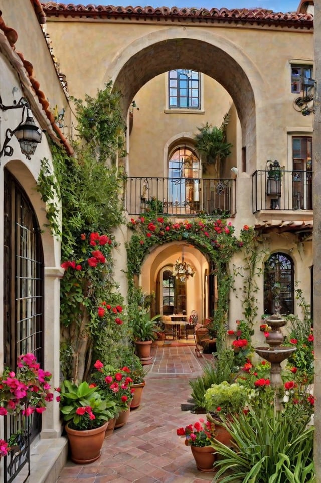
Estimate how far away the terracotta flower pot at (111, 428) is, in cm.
553.1
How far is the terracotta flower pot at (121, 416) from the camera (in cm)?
589.8
